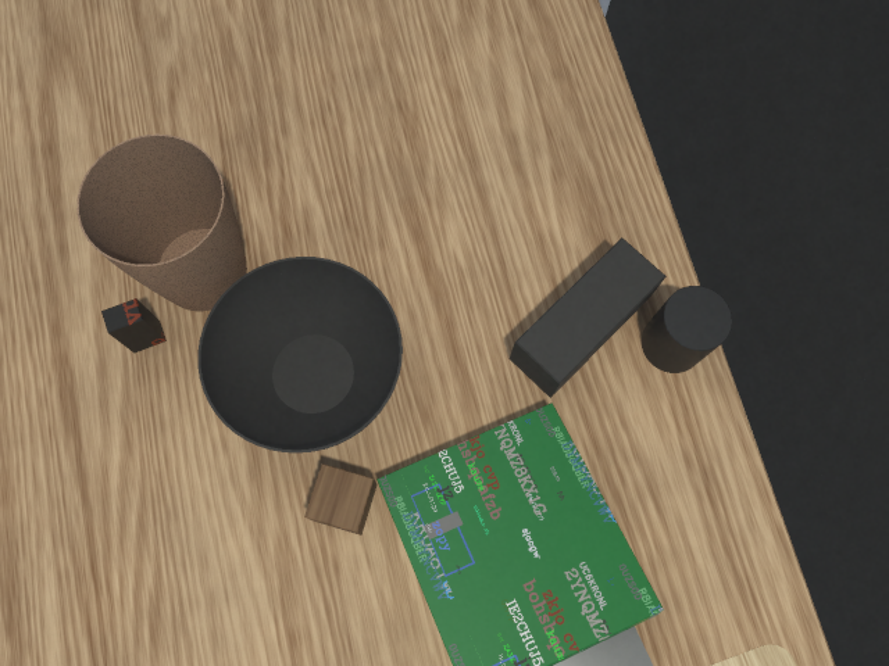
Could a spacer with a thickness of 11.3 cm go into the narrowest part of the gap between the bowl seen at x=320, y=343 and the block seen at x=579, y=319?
No
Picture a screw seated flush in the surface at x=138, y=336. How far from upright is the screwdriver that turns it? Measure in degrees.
90
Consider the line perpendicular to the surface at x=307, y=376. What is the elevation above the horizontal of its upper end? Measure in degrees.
90
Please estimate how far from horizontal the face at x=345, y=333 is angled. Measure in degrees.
48
